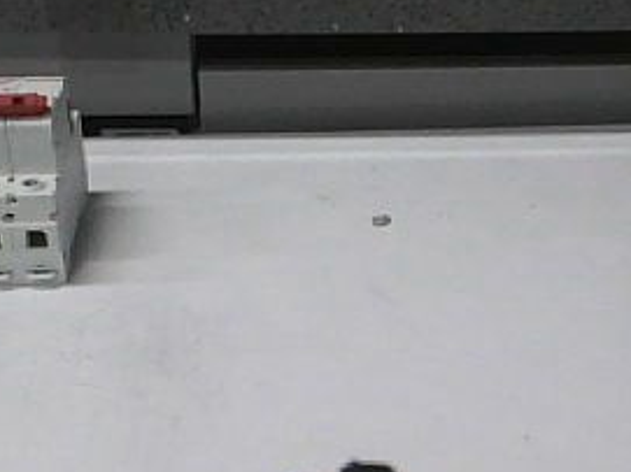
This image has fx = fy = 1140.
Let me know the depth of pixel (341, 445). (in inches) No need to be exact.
~15 inches.

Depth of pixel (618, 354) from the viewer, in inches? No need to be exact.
~17 inches.

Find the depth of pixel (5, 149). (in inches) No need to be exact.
~17 inches.

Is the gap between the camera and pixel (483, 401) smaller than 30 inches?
Yes.

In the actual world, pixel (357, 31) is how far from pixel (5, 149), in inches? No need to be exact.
~7 inches.

